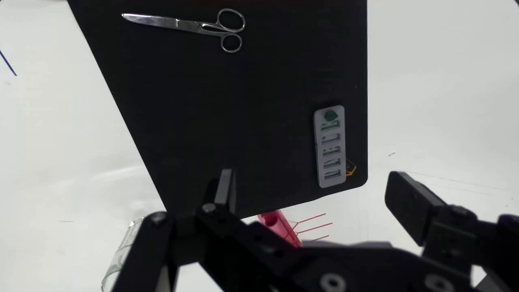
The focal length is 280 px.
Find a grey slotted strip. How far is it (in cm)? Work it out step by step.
Location: (330, 146)
Edge pixels: (315, 147), (345, 145)
Size in the image = √((345 - 315)² + (147 - 145)²) = 30 px
Real size ≈ 5.3 cm
Distance from the camera = focal length × real size / size in the image = 280 × 5.3 / 30 = 49.5 cm
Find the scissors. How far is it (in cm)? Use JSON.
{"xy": [186, 25], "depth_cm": 36.2}
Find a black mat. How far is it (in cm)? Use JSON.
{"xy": [243, 101], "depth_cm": 41.9}
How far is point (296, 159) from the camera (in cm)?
47.8
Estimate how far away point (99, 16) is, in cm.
34.4
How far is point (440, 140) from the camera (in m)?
0.508
